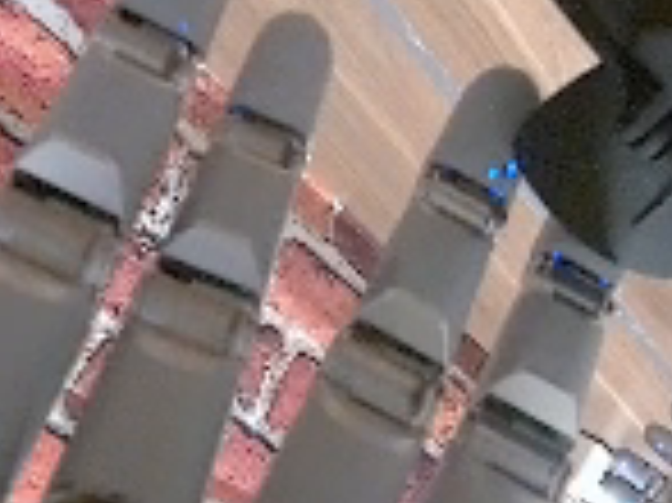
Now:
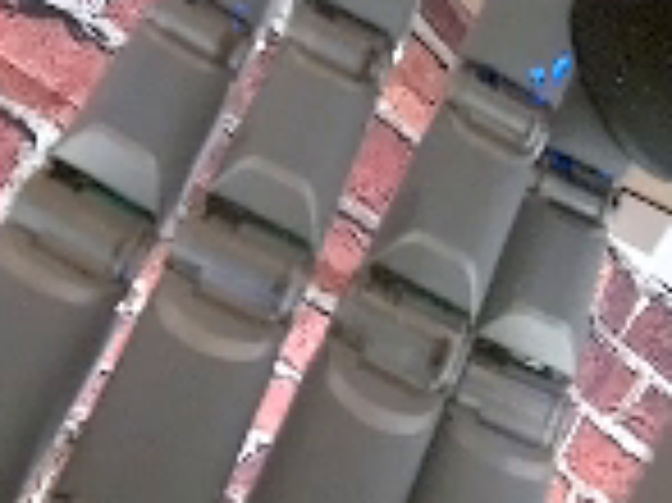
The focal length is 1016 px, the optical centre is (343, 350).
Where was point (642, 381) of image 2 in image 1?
out of view
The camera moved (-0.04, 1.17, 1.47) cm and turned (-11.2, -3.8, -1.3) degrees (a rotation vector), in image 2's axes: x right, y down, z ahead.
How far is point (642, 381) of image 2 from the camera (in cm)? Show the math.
Same point in image 1: out of view, so can't triangulate
Estimated depth ≈ 112.3 cm
